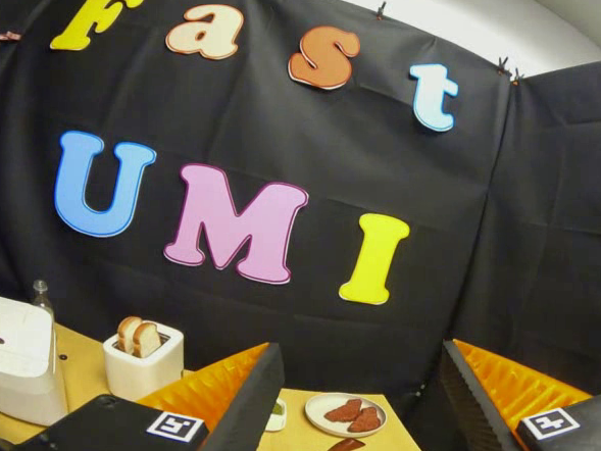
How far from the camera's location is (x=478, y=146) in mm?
991

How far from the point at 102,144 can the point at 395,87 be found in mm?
947

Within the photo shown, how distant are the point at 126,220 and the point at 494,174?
48.73 inches

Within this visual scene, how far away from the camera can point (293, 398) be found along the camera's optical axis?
2.470 ft

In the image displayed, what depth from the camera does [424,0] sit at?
41.32 inches

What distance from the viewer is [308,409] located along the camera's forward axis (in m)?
0.69

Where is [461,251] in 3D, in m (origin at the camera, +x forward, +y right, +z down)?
(0.986, 0.529, 0.108)

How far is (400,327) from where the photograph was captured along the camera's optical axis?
3.178ft

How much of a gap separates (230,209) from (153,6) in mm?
856

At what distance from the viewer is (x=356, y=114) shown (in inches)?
36.29

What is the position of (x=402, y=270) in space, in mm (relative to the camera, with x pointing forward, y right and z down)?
(957, 308, 163)

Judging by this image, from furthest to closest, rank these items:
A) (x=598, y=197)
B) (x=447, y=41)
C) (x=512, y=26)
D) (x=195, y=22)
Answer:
(x=512, y=26)
(x=447, y=41)
(x=195, y=22)
(x=598, y=197)

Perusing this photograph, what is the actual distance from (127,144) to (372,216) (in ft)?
2.52

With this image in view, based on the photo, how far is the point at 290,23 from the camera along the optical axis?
872mm

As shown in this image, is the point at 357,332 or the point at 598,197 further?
the point at 357,332

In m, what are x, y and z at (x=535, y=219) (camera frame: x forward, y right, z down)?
(0.811, 0.711, -0.005)

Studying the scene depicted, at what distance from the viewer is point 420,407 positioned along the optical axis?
3.177 feet

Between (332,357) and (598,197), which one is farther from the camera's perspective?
(332,357)

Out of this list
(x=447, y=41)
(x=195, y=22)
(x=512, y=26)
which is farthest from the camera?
(x=512, y=26)

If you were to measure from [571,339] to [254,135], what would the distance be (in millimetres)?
1074

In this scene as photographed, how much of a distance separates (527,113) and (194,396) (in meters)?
1.32

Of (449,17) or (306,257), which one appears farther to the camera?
(449,17)

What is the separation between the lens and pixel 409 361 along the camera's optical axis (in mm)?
984
